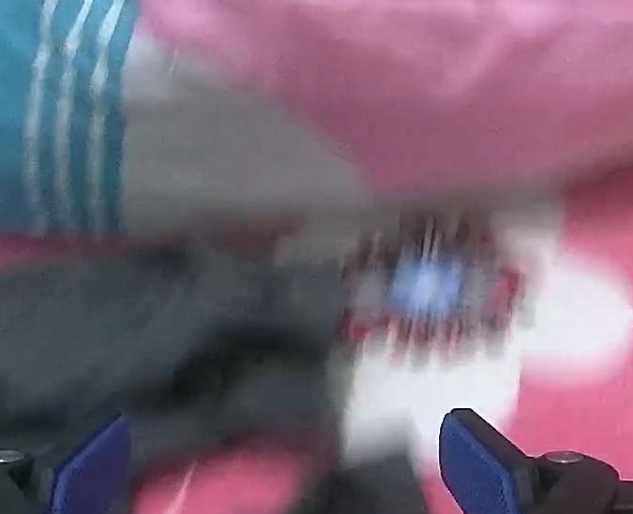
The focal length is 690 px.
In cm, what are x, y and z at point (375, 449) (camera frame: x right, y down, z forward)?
(2.1, 6.7, 23.8)

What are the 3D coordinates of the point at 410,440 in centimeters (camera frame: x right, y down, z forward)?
(3.3, 6.3, 23.6)

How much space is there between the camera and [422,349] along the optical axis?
10.59 inches

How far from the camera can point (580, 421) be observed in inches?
8.97

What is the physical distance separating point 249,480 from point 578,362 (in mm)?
127

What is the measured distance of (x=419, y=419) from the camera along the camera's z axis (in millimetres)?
243

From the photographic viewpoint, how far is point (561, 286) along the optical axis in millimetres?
276

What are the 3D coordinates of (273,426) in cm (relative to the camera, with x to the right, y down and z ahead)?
(-1.5, 5.9, 24.0)

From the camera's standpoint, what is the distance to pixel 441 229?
1.041ft

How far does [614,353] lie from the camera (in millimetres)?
244

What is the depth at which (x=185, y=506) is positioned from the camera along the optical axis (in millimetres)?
231

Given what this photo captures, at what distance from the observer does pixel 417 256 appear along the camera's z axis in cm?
30.8

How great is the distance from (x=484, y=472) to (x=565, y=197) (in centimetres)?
23.7

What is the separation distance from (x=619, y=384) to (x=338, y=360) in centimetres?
10.5

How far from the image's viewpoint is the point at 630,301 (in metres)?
0.26
